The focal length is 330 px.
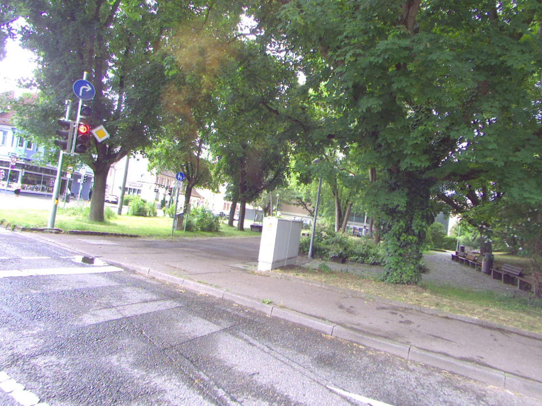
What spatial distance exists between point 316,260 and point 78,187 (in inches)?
1718

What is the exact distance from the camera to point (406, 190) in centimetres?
780

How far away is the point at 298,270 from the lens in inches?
347

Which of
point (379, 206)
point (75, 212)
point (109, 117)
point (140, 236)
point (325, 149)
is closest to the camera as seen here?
point (379, 206)

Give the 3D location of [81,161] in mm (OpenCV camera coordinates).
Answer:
(-7786, -1621, 14428)

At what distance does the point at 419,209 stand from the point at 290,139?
4.09m

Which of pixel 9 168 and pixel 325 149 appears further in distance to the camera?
pixel 9 168

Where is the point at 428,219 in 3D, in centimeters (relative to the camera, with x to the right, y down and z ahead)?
(402, 41, 827)

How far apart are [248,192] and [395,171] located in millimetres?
19397

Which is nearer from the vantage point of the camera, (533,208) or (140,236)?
(533,208)

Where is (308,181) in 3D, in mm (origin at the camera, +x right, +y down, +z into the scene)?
(3152, -1722, 28076)

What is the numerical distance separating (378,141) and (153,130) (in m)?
10.6

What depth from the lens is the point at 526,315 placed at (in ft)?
21.1

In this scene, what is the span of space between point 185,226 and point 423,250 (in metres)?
12.6

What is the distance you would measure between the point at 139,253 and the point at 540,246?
1010 cm

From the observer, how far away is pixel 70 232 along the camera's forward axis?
37.2 feet

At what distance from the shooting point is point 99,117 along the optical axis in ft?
51.7

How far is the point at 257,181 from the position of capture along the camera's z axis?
26.6 meters

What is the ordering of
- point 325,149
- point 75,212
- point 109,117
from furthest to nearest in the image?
point 75,212 → point 109,117 → point 325,149

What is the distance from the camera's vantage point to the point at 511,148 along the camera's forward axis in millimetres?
6104

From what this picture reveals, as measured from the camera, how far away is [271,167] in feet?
82.8

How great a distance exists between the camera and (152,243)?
12.4 meters

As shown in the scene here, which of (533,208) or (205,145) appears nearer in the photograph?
(533,208)
